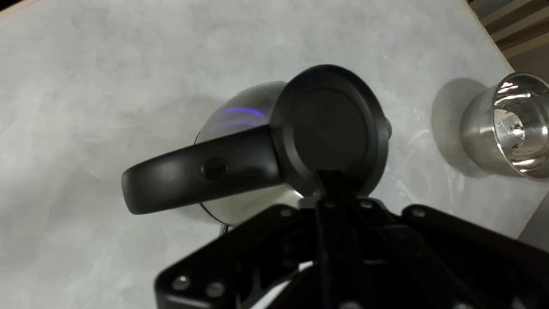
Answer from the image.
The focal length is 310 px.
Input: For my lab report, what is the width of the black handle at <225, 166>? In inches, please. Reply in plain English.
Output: The real width of the black handle at <225, 166> is roughly 1.4 inches.
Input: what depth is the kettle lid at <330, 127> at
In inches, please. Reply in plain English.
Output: The depth of the kettle lid at <330, 127> is 8.0 inches.
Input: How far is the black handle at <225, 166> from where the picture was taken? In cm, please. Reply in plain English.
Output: Relative to the camera, the black handle at <225, 166> sits at a depth of 20.3 centimeters.
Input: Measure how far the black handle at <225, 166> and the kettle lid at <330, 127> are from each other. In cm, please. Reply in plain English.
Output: A straight line from the black handle at <225, 166> to the kettle lid at <330, 127> would be 7.2 centimeters long.
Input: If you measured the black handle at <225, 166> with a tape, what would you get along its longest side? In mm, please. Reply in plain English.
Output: The actual length of the black handle at <225, 166> is close to 112 millimeters.
